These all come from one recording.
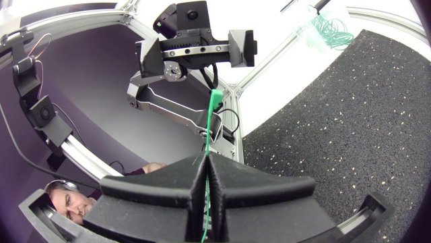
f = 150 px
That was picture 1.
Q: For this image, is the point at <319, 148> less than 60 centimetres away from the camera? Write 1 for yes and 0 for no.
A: 1
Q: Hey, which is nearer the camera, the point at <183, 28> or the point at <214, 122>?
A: The point at <183, 28>.
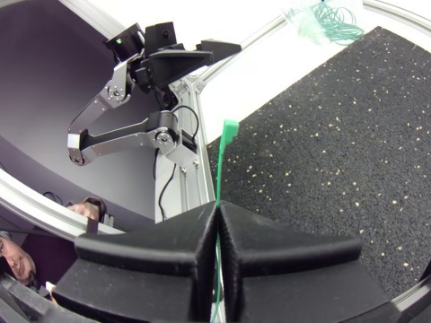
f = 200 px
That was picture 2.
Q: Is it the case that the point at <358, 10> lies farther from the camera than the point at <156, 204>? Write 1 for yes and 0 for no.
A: 0
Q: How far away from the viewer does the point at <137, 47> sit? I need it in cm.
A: 28 centimetres.
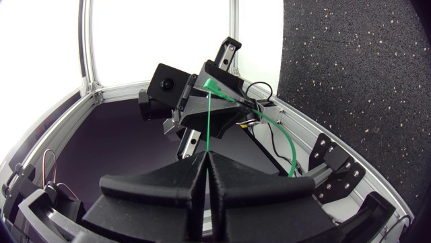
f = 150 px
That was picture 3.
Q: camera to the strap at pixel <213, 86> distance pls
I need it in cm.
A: 9 centimetres.
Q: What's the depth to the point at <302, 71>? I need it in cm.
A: 36 centimetres.
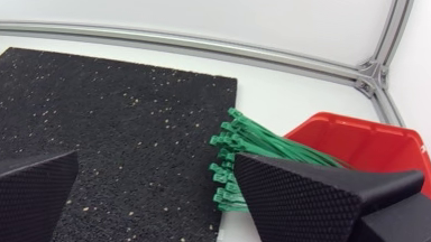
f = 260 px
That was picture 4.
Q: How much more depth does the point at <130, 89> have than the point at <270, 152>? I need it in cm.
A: 15 centimetres.
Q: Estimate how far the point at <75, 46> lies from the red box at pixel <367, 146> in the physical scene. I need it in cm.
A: 66 centimetres.
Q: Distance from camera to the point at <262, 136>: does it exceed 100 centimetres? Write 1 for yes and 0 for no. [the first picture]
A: 0
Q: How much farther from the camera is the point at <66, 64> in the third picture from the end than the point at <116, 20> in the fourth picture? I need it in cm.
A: 87 centimetres.
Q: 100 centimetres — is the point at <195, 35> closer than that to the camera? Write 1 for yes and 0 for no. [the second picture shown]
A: 1
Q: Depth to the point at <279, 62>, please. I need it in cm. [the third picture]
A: 46 centimetres.
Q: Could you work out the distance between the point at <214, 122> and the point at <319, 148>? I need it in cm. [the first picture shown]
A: 31 centimetres.
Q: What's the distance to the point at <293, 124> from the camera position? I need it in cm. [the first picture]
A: 35 centimetres.
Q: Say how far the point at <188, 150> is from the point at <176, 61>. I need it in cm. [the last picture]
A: 26 centimetres.
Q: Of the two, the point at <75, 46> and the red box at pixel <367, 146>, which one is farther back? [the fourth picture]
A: The point at <75, 46>.
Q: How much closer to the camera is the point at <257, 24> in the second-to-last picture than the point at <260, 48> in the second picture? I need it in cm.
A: 11 centimetres.
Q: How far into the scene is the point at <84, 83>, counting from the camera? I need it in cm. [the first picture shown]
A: 113 centimetres.
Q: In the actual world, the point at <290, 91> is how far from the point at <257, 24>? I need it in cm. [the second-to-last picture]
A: 32 centimetres.
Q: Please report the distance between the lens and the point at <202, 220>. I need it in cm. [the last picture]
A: 30 centimetres.
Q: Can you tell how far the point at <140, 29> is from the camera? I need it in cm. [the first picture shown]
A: 65 centimetres.
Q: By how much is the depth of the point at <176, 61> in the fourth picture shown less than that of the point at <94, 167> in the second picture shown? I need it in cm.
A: 77 centimetres.
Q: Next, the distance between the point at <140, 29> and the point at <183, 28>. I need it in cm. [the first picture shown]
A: 64 centimetres.
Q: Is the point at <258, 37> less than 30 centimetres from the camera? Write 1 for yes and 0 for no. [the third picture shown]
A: 0
